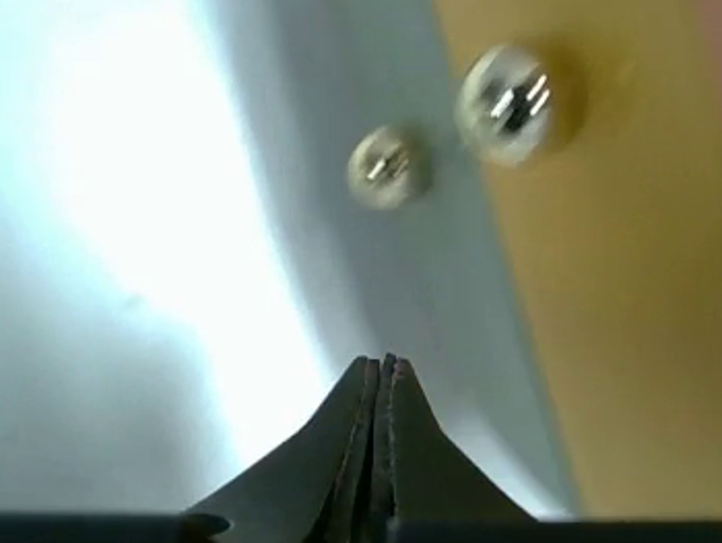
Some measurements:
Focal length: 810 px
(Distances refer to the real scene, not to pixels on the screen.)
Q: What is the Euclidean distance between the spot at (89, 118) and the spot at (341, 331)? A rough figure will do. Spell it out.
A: One hundred six millimetres.
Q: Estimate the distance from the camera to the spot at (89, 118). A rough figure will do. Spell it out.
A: Two hundred sixty millimetres.
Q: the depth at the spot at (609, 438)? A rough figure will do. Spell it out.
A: One hundred seventy-two millimetres.
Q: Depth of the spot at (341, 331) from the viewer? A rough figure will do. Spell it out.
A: Two hundred seventy-nine millimetres.
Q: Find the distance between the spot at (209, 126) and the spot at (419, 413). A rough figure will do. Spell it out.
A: One hundred eighty millimetres.
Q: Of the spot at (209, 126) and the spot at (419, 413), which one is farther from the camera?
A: The spot at (209, 126).
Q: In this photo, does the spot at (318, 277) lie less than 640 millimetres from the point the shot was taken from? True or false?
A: True.
